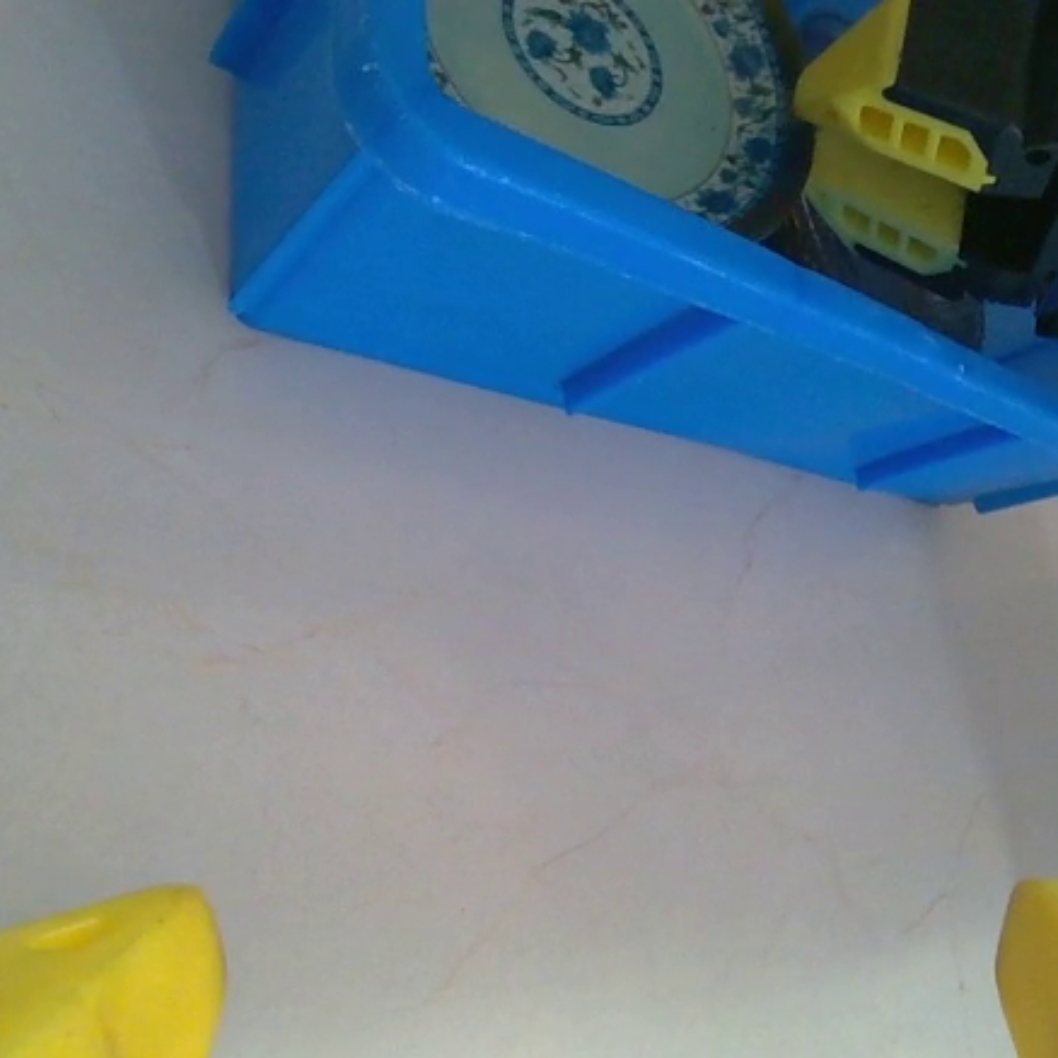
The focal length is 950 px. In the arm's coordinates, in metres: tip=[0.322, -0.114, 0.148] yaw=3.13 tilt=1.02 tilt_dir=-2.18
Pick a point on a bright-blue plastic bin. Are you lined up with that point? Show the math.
Bright-blue plastic bin: at (411, 235)
Spot straight below the gripper: (161, 925)
Offset right in the image ≈ 0.009 m
Offset up in the image ≈ 0.127 m
Image right, in the arm's axes = (cos(yaw), sin(yaw)) = (cos(3.13), sin(3.13)) = (-1.000, 0.012)
Image up, in the arm's axes = (-sin(yaw), cos(yaw)) = (-0.012, -1.000)
Move = offset right * image right + offset up * image up = 0.009 * (-1.000, 0.012) + 0.127 * (-0.012, -1.000) = (-0.011, -0.127) m
Goal = tip + move = (0.322, -0.114) + (-0.011, -0.127) = (0.311, -0.241) m
Distance to move = sqrt((-0.011)^2 + (-0.127)^2) = 0.127 m
Lined up (within 0.02 m)? 0.127 >= 0.02, so no
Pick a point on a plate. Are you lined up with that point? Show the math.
Plate: at (665, 95)
Spot straight below the gripper: (161, 925)
Offset right in the image ≈ 0.099 m
Offset up in the image ≈ 0.236 m
Image right, in the arm's axes = (cos(yaw), sin(yaw)) = (cos(3.13), sin(3.13)) = (-1.000, 0.012)
Image up, in the arm's axes = (-sin(yaw), cos(yaw)) = (-0.012, -1.000)
Move = offset right * image right + offset up * image up = 0.099 * (-1.000, 0.012) + 0.236 * (-0.012, -1.000) = (-0.102, -0.235) m
Goal = tip + move = (0.322, -0.114) + (-0.102, -0.235) = (0.220, -0.349) m
Distance to move = sqrt((-0.102)^2 + (-0.235)^2) = 0.256 m
Lined up (within 0.02 m)? 0.256 >= 0.02, so no
